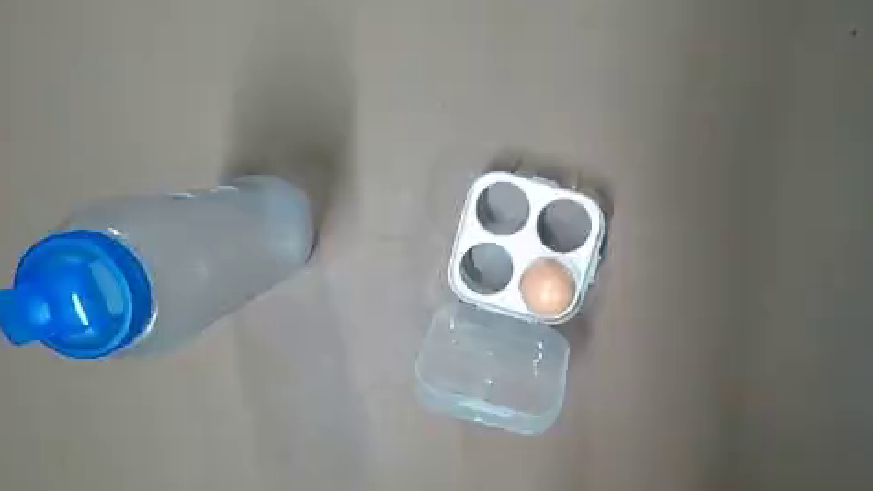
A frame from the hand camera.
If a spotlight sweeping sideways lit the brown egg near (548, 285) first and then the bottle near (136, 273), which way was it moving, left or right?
left
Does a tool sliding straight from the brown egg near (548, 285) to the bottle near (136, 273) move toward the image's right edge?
no
